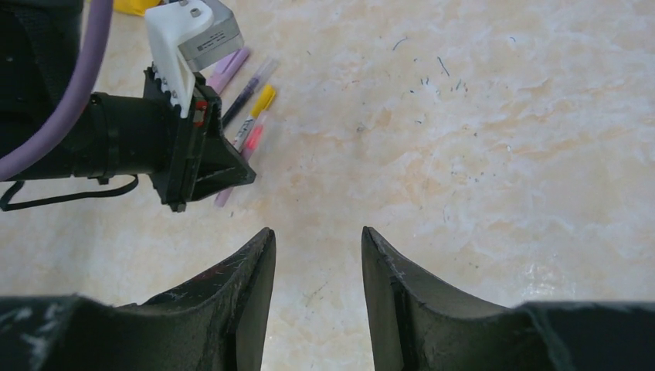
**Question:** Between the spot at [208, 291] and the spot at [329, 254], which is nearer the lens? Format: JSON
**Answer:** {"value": "spot at [208, 291]"}

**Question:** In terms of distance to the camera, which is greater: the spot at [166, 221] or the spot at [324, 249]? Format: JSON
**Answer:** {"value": "spot at [166, 221]"}

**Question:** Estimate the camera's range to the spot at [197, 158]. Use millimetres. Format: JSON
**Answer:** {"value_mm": 252}

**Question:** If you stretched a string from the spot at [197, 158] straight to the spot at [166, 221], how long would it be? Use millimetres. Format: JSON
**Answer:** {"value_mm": 191}

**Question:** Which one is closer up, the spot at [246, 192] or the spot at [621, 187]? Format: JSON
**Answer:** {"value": "spot at [621, 187]"}

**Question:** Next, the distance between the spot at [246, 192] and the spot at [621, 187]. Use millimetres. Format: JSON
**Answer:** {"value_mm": 343}

